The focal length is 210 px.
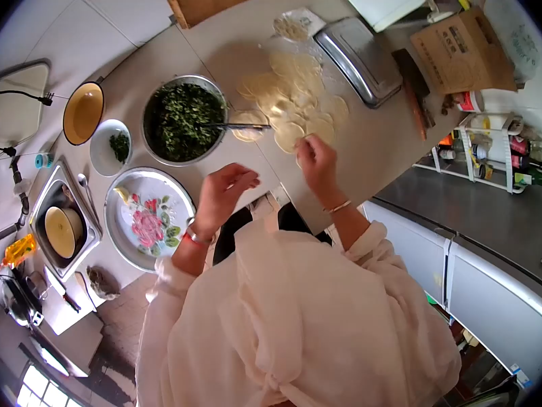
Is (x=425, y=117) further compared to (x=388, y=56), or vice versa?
(x=425, y=117)

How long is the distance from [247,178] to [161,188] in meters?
0.314

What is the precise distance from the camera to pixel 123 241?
535mm

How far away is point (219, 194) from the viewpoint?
320 millimetres

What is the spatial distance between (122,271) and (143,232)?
0.200 meters

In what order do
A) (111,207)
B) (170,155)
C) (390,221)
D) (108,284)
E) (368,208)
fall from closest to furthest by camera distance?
(170,155), (111,207), (108,284), (390,221), (368,208)

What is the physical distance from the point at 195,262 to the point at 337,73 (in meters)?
0.594

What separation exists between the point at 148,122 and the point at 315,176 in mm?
418

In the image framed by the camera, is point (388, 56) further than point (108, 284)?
No

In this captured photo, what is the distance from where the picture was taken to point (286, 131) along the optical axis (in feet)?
1.693

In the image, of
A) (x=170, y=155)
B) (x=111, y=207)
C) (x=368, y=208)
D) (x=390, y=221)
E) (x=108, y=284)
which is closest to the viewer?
(x=170, y=155)

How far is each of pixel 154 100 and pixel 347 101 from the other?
1.716 ft

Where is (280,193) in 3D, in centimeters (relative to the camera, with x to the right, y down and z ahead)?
(2.7, -2.8, 59.4)

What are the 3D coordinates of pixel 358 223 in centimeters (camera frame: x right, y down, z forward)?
(17.2, 3.9, 38.3)

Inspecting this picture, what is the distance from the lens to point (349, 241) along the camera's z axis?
394mm

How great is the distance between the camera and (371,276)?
21.7 centimetres

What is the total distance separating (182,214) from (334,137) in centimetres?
46.9

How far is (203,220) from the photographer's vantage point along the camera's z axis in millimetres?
322

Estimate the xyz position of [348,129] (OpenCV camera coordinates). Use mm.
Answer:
(221, -210, 539)

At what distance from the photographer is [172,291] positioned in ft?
1.033

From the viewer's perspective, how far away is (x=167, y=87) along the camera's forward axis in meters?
0.411

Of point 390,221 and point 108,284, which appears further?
point 390,221

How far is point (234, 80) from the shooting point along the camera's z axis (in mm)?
465
